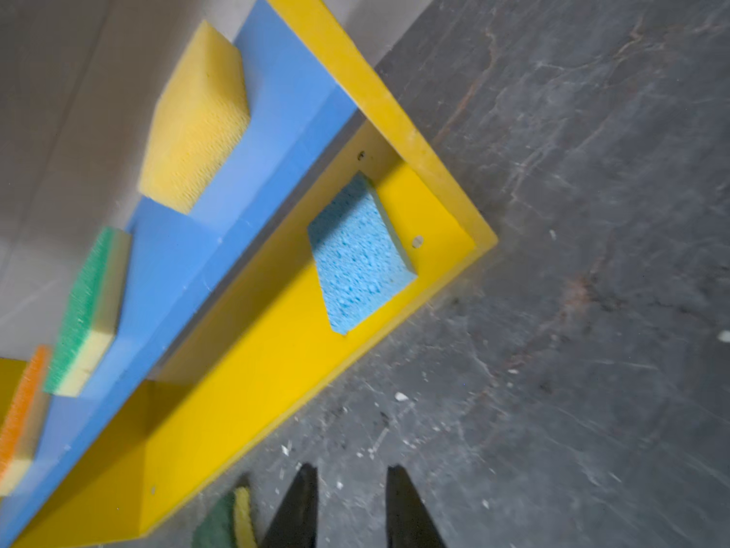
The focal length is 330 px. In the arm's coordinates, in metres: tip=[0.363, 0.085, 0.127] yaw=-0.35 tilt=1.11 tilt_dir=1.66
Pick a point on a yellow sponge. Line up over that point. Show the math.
Yellow sponge: at (202, 110)
Going straight down, the gripper lands at: (502, 479)
Offset right in the picture ≈ -0.053 m
Offset up in the picture ≈ 0.147 m
Picture right, in the arm's axes = (cos(yaw), sin(yaw)) = (cos(-0.35), sin(-0.35)) = (0.939, -0.343)
Picture up, in the arm's axes = (-sin(yaw), cos(yaw)) = (0.343, 0.939)
Move = offset right · picture right + offset up · picture up = -0.053 · (0.939, -0.343) + 0.147 · (0.343, 0.939) = (0.001, 0.156) m
Target = tip + move = (0.363, 0.085) + (0.001, 0.156) = (0.364, 0.241) m
Distance to move = √(0.001² + 0.156²) = 0.156 m
Lined up before moving (within 0.02 m)? 0.156 ≥ 0.02, so no
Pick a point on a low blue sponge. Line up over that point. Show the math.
Low blue sponge: at (361, 258)
Going straight down, the gripper lands at: (502, 479)
Offset right in the picture ≈ -0.069 m
Offset up in the picture ≈ 0.141 m
Picture right, in the arm's axes = (cos(yaw), sin(yaw)) = (cos(-0.35), sin(-0.35)) = (0.939, -0.343)
Picture up, in the arm's axes = (-sin(yaw), cos(yaw)) = (0.343, 0.939)
Move = offset right · picture right + offset up · picture up = -0.069 · (0.939, -0.343) + 0.141 · (0.343, 0.939) = (-0.016, 0.156) m
Target = tip + move = (0.363, 0.085) + (-0.016, 0.156) = (0.347, 0.241) m
Distance to move = √((-0.016)² + 0.156²) = 0.157 m
Lined up before moving (within 0.02 m)? 0.157 ≥ 0.02, so no
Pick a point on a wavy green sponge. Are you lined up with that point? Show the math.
Wavy green sponge: at (92, 315)
Going straight down, the gripper lands at: (502, 479)
Offset right in the picture ≈ -0.200 m
Offset up in the picture ≈ 0.091 m
Picture right, in the arm's axes = (cos(yaw), sin(yaw)) = (cos(-0.35), sin(-0.35)) = (0.939, -0.343)
Picture up, in the arm's axes = (-sin(yaw), cos(yaw)) = (0.343, 0.939)
Move = offset right · picture right + offset up · picture up = -0.200 · (0.939, -0.343) + 0.091 · (0.343, 0.939) = (-0.157, 0.154) m
Target = tip + move = (0.363, 0.085) + (-0.157, 0.154) = (0.206, 0.239) m
Distance to move = √((-0.157)² + 0.154²) = 0.220 m
Lined up (within 0.02 m)? 0.220 ≥ 0.02, so no
